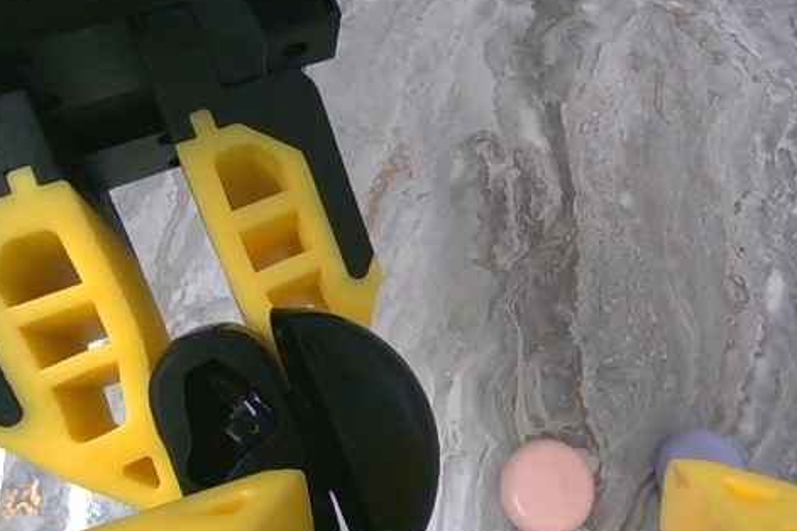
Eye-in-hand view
If a marble started at the round pink disc @ (547, 482) and rolled straight toward the left edge of the photo, would it cross the photo's centre line?
=> yes
From the camera's view, which side of the round pink disc @ (547, 482) should I push, right or left, to slide it away from the lilac disc @ (698, 443)?
=> right
In the camera view, is neither 'the gripper is right of the lilac disc @ (698, 443)' nor 'the lilac disc @ (698, 443) is left of the gripper' false?
=> no
